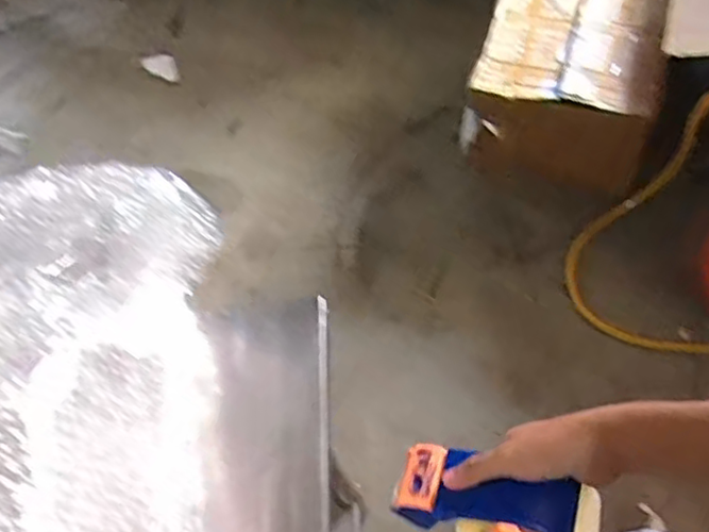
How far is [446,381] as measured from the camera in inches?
61.56

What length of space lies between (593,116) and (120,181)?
118.1 cm

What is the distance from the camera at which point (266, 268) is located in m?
1.724

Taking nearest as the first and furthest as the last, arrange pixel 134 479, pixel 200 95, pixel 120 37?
1. pixel 134 479
2. pixel 200 95
3. pixel 120 37

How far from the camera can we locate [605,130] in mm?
1514

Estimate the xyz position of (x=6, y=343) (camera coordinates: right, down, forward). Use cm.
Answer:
(-22.8, 5.2, 50.6)

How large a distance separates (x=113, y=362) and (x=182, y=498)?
0.193 meters

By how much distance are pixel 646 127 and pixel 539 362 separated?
0.579 m

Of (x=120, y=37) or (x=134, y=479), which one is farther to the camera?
(x=120, y=37)

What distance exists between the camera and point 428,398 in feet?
5.031

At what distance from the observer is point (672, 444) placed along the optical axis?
1.587 ft

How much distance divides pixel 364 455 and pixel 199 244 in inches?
35.71

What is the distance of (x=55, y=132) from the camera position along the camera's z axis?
7.216 ft

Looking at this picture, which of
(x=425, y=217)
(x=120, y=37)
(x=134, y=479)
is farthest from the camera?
(x=120, y=37)

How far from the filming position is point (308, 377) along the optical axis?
2.818 feet

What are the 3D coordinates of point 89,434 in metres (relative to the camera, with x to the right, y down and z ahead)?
(-0.176, 0.115, 0.503)

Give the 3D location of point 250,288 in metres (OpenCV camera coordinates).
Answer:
(-0.238, 0.056, 1.714)

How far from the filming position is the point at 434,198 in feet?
6.137

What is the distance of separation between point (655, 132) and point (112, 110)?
1517 millimetres

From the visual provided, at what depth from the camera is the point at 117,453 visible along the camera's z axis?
0.527m

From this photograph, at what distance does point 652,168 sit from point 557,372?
536 millimetres

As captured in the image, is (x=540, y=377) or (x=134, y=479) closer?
(x=134, y=479)

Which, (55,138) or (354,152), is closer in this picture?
(354,152)
